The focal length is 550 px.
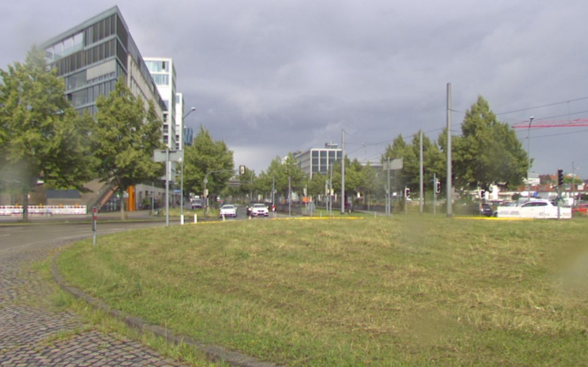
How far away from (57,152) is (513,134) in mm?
53605

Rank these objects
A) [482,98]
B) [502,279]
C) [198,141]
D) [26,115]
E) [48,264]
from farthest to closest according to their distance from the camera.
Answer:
[198,141]
[482,98]
[26,115]
[48,264]
[502,279]

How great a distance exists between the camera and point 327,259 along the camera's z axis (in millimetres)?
10461

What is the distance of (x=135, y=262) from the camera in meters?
10.4

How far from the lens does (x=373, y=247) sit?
1271 centimetres

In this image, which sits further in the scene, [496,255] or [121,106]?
[121,106]

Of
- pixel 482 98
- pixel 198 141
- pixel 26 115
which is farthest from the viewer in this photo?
pixel 198 141

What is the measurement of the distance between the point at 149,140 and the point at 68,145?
9.45 m

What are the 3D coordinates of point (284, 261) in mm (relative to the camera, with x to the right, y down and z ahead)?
(-190, 1420, 10316)

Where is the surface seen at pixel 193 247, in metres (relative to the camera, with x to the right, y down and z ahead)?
(-2.33, 1.44, 12.66)

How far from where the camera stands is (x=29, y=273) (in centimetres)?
995

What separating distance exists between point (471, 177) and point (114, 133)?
45.5m

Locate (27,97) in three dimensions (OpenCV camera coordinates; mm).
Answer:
(-20151, -6342, 40780)

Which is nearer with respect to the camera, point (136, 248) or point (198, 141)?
point (136, 248)

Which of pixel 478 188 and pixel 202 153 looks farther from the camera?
pixel 202 153

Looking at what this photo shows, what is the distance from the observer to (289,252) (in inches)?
463

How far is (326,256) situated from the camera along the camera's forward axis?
1083 cm

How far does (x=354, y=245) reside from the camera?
1325cm

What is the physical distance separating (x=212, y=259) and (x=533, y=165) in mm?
64837

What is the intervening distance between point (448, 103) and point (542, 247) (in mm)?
24728

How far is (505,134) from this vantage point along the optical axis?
69541 millimetres

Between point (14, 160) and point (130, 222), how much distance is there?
1344 centimetres

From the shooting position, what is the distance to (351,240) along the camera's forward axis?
1427cm
